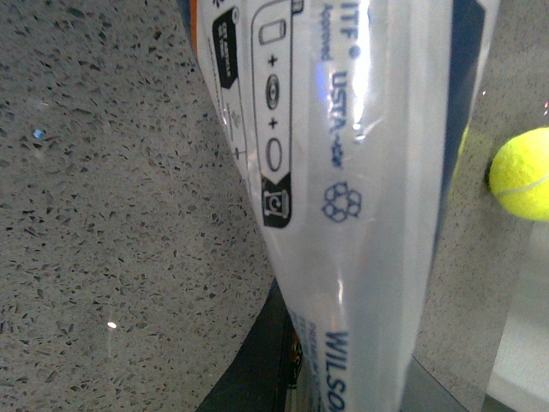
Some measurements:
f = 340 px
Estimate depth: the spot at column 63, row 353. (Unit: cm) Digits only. 12.0
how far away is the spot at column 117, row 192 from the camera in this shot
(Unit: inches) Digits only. 4.8
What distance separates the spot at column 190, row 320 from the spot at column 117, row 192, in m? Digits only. 0.063
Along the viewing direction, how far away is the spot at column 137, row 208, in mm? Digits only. 127
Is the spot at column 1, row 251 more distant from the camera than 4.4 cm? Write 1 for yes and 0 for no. 1
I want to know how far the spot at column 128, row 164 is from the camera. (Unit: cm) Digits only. 12.2
